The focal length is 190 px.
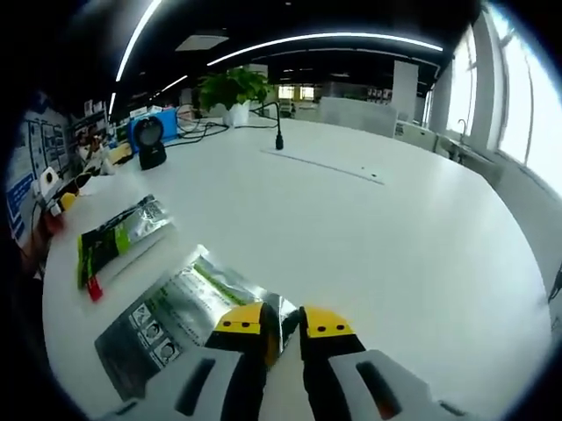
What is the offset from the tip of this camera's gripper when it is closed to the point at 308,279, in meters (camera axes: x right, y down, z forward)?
(0.002, -0.004, 0.018)

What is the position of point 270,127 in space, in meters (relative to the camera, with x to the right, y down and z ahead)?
(-0.089, -0.373, 0.713)

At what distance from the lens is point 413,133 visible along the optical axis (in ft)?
6.700

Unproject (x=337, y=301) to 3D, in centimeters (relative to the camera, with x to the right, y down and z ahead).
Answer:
(3.5, 6.4, 12.9)

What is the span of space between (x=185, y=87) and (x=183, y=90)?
0.486ft

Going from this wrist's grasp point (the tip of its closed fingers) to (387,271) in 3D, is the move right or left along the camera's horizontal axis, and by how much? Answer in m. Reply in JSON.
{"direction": "right", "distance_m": 0.076}

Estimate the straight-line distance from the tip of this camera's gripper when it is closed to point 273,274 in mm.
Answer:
36

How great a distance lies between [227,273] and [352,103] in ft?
3.357

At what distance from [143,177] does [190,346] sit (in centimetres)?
41.0

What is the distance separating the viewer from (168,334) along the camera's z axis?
91 millimetres

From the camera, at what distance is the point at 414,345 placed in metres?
0.090

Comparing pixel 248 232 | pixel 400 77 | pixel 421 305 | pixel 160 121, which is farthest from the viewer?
pixel 400 77

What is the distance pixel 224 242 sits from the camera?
6.98 inches

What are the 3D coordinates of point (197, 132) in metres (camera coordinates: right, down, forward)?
(-0.448, -0.397, 0.732)

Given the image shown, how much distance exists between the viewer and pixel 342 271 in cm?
15.3

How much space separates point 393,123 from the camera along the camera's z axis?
0.738 meters

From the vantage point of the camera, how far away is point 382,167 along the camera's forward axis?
37.1cm

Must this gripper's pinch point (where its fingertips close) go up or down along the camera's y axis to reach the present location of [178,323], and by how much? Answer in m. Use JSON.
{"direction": "down", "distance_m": 0.022}

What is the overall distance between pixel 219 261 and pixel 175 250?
57 mm

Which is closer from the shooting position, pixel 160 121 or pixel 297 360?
pixel 297 360

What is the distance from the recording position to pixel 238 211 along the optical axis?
22.1 cm

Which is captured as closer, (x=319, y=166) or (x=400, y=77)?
(x=319, y=166)

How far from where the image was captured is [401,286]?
135mm

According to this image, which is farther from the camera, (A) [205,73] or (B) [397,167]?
(A) [205,73]

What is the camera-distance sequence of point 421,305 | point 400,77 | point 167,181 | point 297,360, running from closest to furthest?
1. point 297,360
2. point 421,305
3. point 167,181
4. point 400,77

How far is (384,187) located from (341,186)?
81mm

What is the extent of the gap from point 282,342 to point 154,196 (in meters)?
0.298
